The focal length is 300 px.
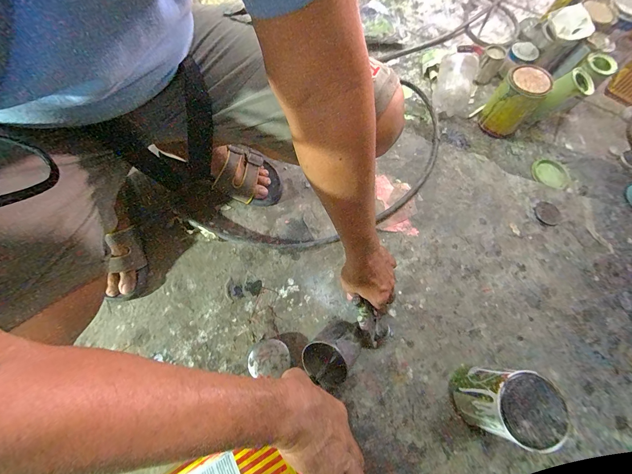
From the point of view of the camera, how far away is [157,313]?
1.878 ft

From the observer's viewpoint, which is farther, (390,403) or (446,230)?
(446,230)

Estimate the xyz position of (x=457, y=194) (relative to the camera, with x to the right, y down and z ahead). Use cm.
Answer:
(32.6, -9.7, 68.9)

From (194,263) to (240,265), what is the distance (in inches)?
3.70

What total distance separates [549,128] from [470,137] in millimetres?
241

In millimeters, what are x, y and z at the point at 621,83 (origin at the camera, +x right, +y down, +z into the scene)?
(872, -438, 853)

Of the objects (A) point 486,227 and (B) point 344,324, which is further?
(A) point 486,227

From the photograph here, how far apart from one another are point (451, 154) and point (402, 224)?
23.7cm

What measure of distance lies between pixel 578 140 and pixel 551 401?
29.00 inches

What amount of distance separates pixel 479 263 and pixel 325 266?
0.329m

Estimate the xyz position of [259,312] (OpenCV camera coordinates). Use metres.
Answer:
(-0.111, 0.149, 0.585)

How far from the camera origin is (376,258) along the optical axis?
445 mm

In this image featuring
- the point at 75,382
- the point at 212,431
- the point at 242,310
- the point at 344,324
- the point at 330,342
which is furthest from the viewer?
the point at 242,310

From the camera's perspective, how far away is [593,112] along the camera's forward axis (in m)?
0.855

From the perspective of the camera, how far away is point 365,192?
1.128ft

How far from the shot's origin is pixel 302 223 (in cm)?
64.8

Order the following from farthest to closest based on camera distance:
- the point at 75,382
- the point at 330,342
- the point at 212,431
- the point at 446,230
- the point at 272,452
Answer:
the point at 446,230, the point at 330,342, the point at 272,452, the point at 212,431, the point at 75,382

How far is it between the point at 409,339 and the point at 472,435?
19.1cm

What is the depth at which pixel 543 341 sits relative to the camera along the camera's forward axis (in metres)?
0.594

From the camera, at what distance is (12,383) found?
0.166m

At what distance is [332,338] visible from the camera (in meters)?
0.470

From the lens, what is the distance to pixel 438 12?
0.965 metres
